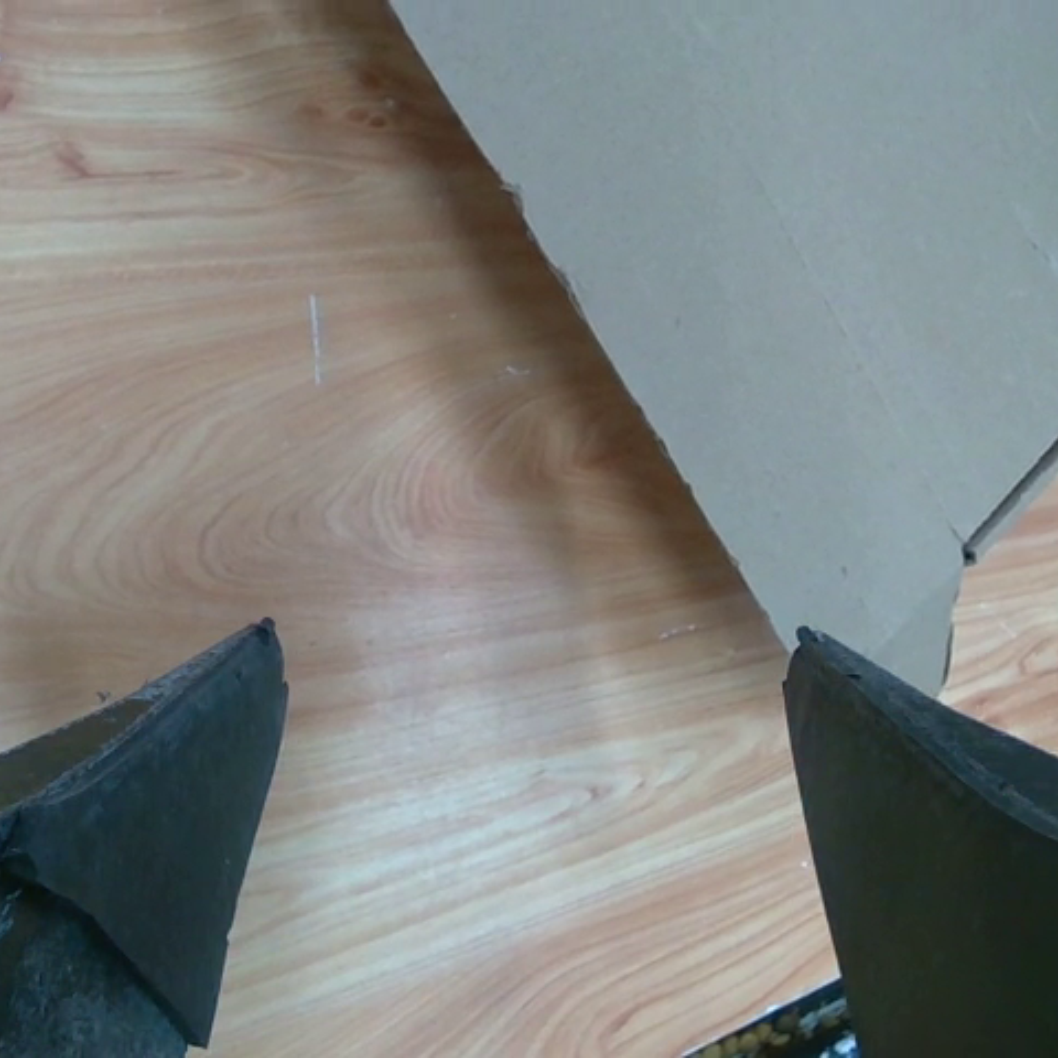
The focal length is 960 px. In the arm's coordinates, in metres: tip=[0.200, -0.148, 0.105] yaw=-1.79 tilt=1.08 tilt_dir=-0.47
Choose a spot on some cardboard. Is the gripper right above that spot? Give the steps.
Cardboard: pixel (873, 199)
Going straight down, the gripper lands at: (366, 654)
Error right in the picture ≈ 0.108 m
Error up in the picture ≈ 0.116 m
Picture right, in the arm's axes = (cos(yaw), sin(yaw)) = (cos(-1.79), sin(-1.79)) = (-0.217, -0.976)
Picture up, in the arm's axes = (-sin(yaw), cos(yaw)) = (0.976, -0.217)
Move = error right × picture right + error up × picture up = 0.108 × (-0.217, -0.976) + 0.116 × (0.976, -0.217) = (0.090, -0.131) m
Goal = tip + move = (0.200, -0.148) + (0.090, -0.131) = (0.290, -0.279) m
Length of the move = √(0.090² + (-0.131)²) = 0.159 m
Lined up (within 0.02 m)? 0.159 ≥ 0.02, so no
